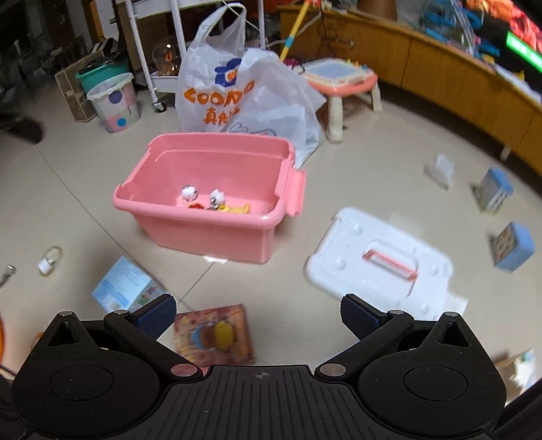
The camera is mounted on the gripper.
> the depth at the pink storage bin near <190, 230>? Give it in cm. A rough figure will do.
about 40 cm
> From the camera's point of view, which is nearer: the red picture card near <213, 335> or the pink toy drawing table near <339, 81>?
the red picture card
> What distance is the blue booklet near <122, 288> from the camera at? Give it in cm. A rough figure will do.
about 37 cm
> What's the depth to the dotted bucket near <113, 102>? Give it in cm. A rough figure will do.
about 69 cm
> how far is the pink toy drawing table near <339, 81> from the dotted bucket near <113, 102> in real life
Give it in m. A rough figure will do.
about 0.74 m
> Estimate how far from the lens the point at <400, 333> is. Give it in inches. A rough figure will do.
about 3 in
